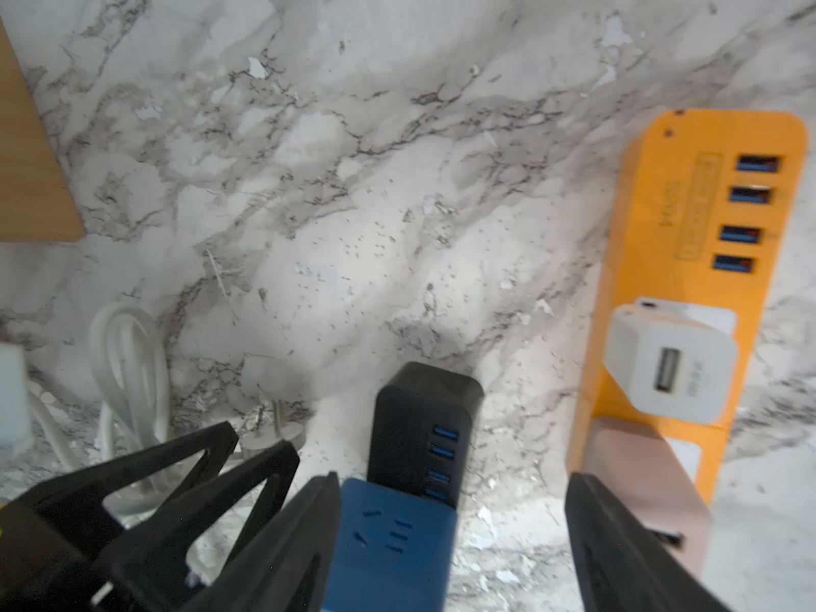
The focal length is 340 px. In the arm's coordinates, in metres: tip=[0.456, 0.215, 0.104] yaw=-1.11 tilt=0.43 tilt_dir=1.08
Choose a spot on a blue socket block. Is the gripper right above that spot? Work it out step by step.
Blue socket block: at (396, 534)
Going straight down, the gripper lands at: (481, 402)
Error right in the image ≈ -0.029 m
Error up in the image ≈ -0.045 m
Image right, in the arm's axes = (cos(yaw), sin(yaw)) = (cos(-1.11), sin(-1.11)) = (0.445, -0.896)
Image up, in the arm's axes = (-sin(yaw), cos(yaw)) = (0.896, 0.445)
Move = error right × image right + error up × image up = -0.029 × (0.445, -0.896) + (-0.045) × (0.896, 0.445) = (-0.053, 0.006) m
New position = tip + move = (0.456, 0.215) + (-0.053, 0.006) = (0.403, 0.221) m
Distance to move = √((-0.053)² + 0.006²) = 0.053 m
Lined up (within 0.02 m)? 0.053 ≥ 0.02, so no
